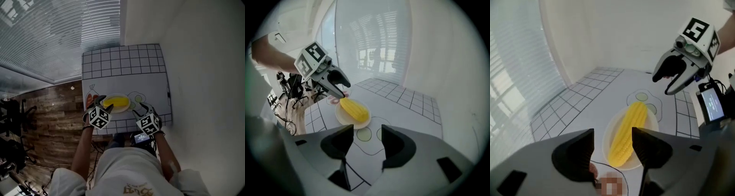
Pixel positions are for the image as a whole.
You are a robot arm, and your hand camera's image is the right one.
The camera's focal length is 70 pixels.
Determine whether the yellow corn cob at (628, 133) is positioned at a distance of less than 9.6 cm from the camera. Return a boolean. false
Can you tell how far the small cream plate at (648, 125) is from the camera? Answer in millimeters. 166 mm
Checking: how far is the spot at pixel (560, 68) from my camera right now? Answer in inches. 12 in
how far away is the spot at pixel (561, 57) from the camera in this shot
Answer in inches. 11 in
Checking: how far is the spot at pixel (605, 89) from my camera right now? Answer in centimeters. 32 cm
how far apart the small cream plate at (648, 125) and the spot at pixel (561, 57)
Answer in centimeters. 48 cm
